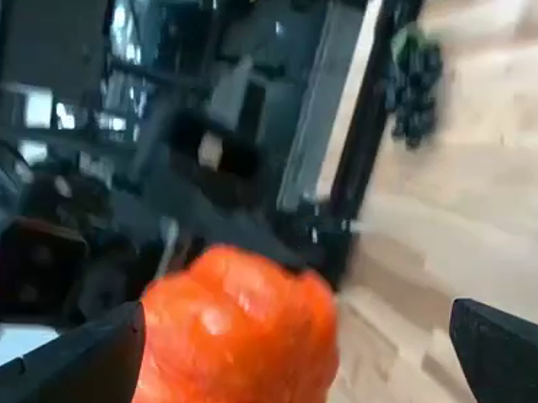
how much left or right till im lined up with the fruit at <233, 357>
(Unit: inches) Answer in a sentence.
Lining my fingers up with the fruit at <233, 357> takes a sideways move of 0.8 in left.
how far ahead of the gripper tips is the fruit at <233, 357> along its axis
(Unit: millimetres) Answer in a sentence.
Only counting the approach direction, the fruit at <233, 357> is forward of the fingertip plane by 20 mm.
